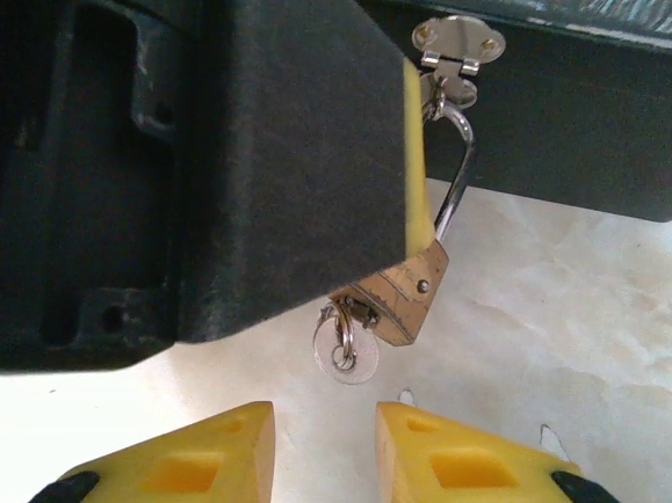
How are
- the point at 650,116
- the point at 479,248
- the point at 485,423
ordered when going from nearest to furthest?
the point at 650,116
the point at 485,423
the point at 479,248

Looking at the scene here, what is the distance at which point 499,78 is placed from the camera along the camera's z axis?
0.122m

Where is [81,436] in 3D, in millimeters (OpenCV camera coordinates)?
(-86, 62, 150)

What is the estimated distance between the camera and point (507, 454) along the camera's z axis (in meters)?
0.070

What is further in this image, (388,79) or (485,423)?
(485,423)

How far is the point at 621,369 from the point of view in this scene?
17.1 centimetres

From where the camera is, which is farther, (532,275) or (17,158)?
(532,275)

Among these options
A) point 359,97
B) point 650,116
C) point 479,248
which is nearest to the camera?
point 359,97

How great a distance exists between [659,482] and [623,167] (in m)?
0.110

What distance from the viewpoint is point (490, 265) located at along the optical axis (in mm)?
180

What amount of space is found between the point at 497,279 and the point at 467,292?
0.044 ft

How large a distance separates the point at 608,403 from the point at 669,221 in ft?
0.268

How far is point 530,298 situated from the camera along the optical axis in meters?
0.177

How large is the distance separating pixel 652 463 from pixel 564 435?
32 mm

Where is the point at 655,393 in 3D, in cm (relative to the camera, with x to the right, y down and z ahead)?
(11.7, 5.2, 16.9)

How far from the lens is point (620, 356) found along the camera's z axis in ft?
0.565

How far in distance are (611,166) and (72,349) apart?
0.166m

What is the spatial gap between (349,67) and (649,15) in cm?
8.8

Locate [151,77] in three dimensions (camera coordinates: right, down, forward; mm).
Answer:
(-21, -20, 52)

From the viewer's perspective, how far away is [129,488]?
0.060 m

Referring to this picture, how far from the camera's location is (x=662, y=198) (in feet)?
0.559

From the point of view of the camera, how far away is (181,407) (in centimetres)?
15.5

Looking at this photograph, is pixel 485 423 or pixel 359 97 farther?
pixel 485 423
